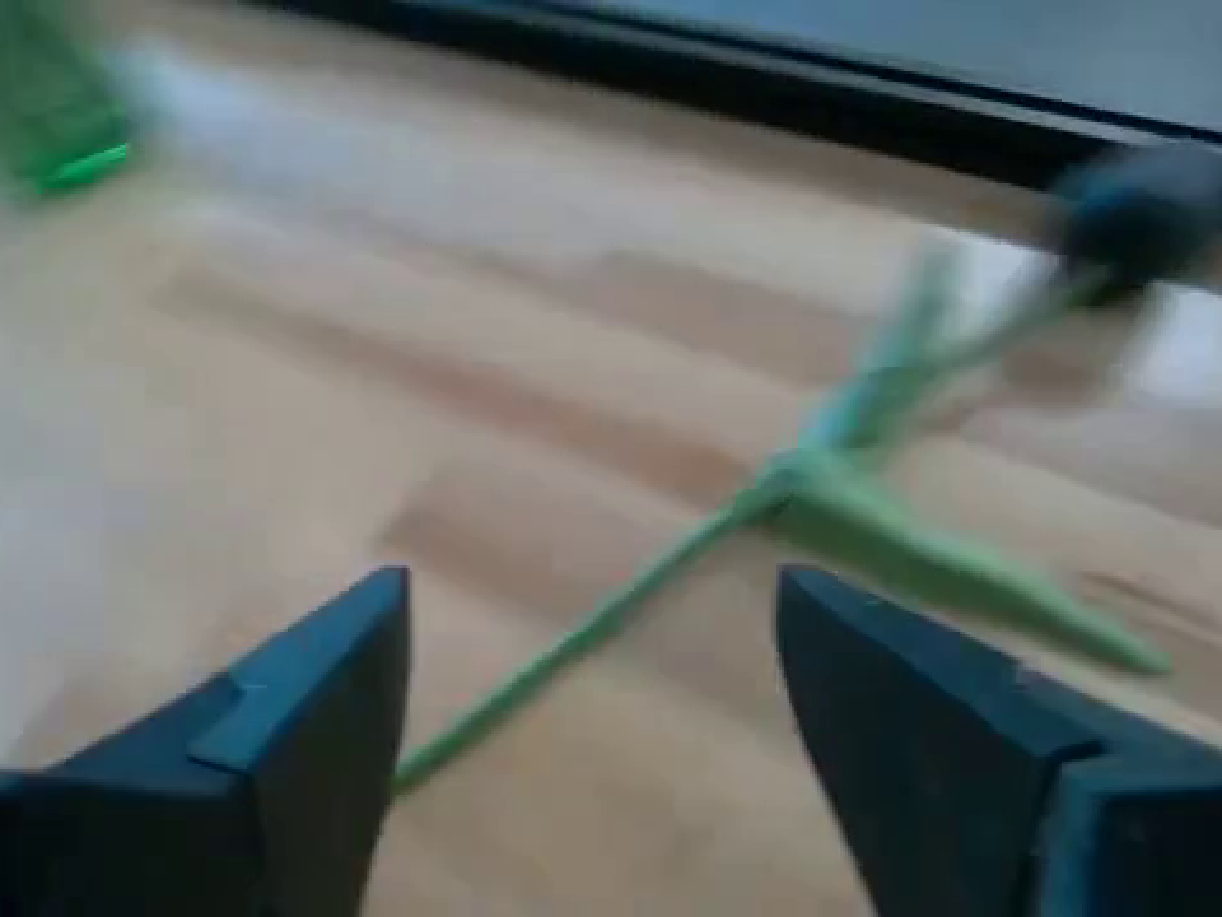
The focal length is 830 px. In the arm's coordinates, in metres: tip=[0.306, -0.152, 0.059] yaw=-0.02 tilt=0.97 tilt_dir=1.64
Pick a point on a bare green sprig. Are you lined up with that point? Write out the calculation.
Bare green sprig: pixel (586, 625)
Spot straight below the gripper: (621, 750)
Offset right in the picture ~ -0.007 m
Offset up in the picture ~ 0.028 m
Picture right, in the arm's axes = (cos(yaw), sin(yaw)) = (cos(-0.02), sin(-0.02)) = (1.000, -0.020)
Picture up, in the arm's axes = (-sin(yaw), cos(yaw)) = (0.020, 1.000)
Move = offset right * picture right + offset up * picture up = -0.007 * (1.000, -0.020) + 0.028 * (0.020, 1.000) = (-0.006, 0.028) m
Target = tip + move = (0.306, -0.152) + (-0.006, 0.028) = (0.300, -0.124) m
Distance to move = sqrt((-0.006)**2 + 0.028**2) = 0.029 m
Lined up (within 0.02 m)? 0.029 >= 0.02, so no
